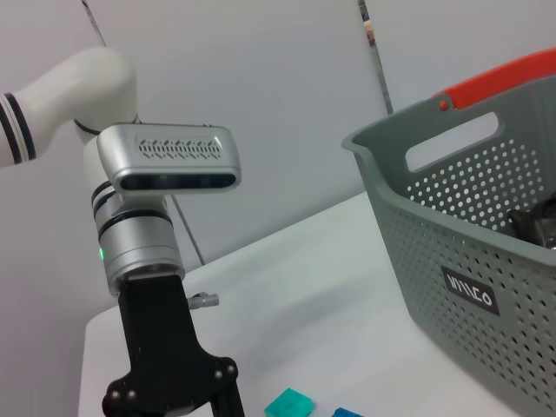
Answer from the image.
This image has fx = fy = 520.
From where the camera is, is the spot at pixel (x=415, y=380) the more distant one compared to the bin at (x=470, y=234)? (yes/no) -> yes
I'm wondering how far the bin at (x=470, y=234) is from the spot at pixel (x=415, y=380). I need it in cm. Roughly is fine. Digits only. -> 18
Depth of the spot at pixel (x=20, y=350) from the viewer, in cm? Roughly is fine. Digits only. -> 86
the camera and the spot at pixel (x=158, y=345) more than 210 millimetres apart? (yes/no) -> yes
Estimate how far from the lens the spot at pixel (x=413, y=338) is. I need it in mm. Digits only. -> 496
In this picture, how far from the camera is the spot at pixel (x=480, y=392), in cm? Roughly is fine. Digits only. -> 41
